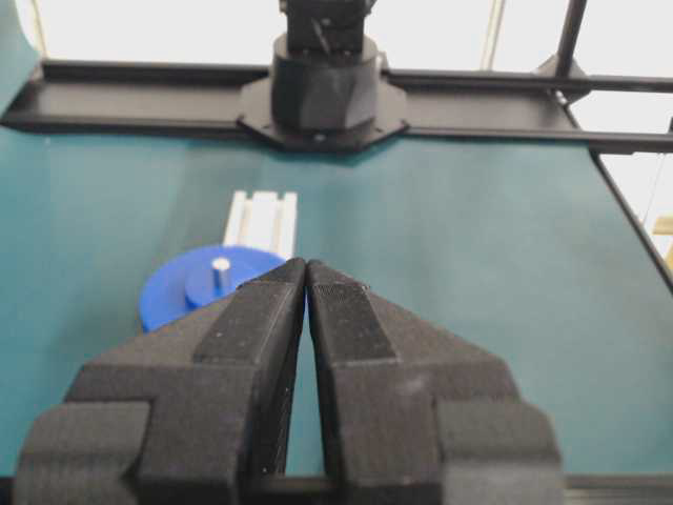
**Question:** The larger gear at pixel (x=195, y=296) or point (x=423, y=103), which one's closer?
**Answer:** the larger gear at pixel (x=195, y=296)

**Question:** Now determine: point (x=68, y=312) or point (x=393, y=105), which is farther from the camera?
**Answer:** point (x=393, y=105)

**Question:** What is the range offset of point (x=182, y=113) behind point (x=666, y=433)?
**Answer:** 366 mm

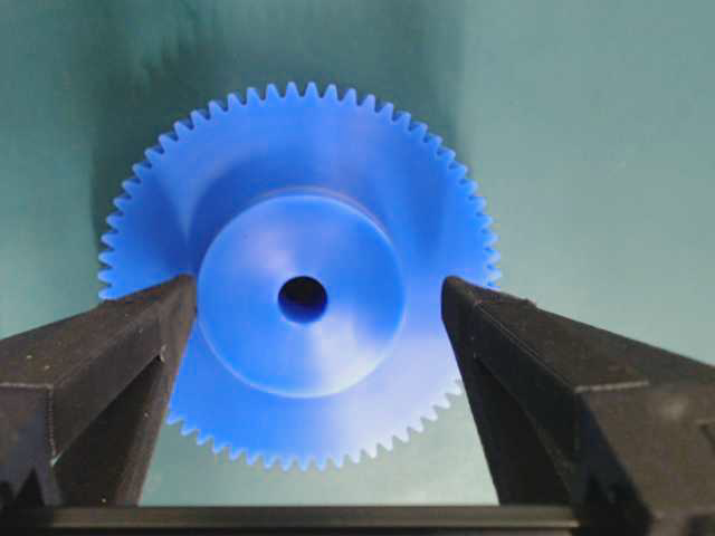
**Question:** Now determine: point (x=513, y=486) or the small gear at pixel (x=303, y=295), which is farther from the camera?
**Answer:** the small gear at pixel (x=303, y=295)

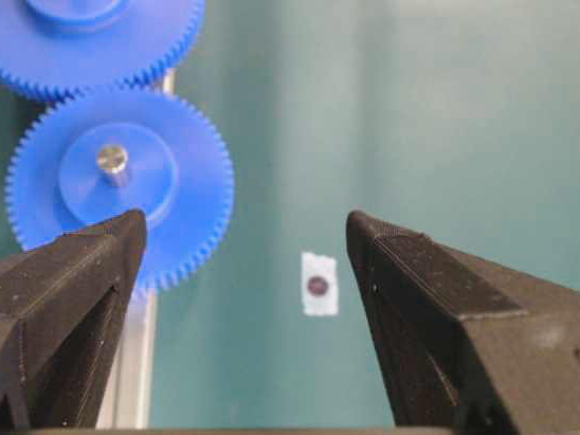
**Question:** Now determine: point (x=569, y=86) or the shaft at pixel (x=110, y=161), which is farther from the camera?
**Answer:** point (x=569, y=86)

